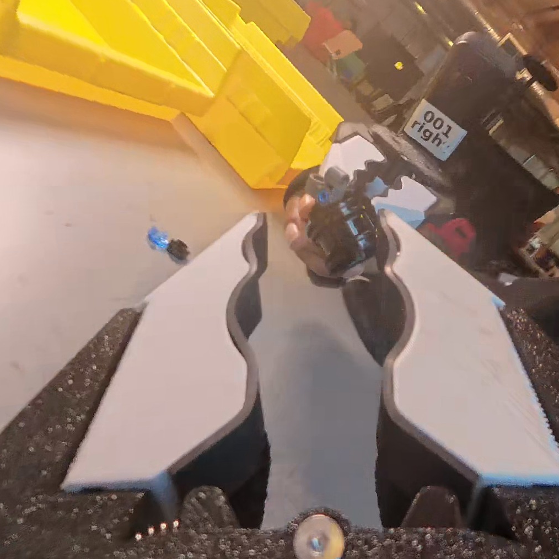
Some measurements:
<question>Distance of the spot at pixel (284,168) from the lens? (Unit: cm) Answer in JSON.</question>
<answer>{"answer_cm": 46.4}</answer>
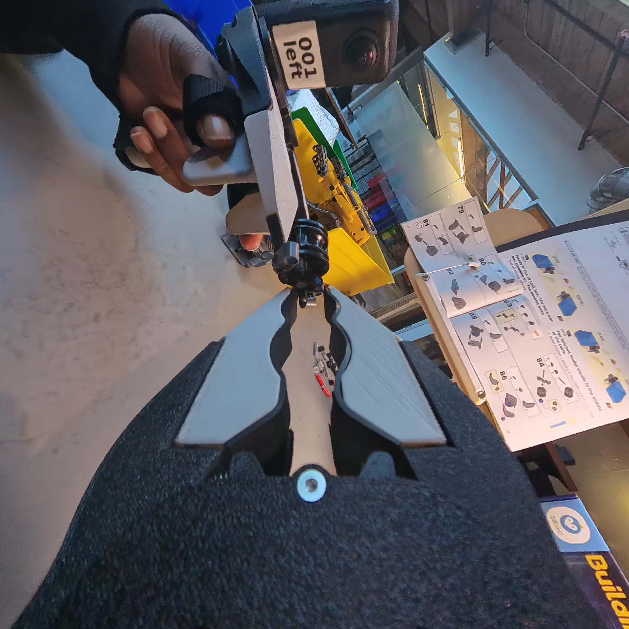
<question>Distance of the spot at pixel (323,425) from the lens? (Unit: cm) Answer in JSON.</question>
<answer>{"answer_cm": 31.0}</answer>
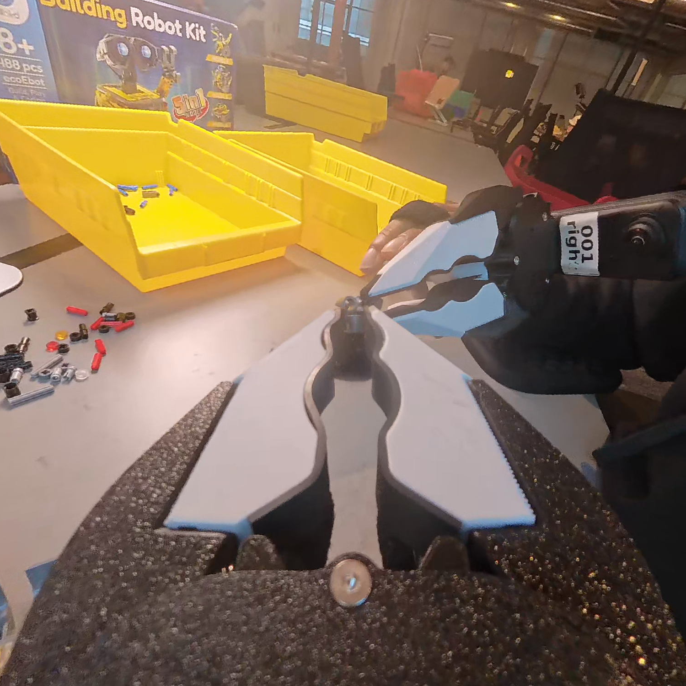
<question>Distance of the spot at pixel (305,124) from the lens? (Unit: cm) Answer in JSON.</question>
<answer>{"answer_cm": 96.9}</answer>
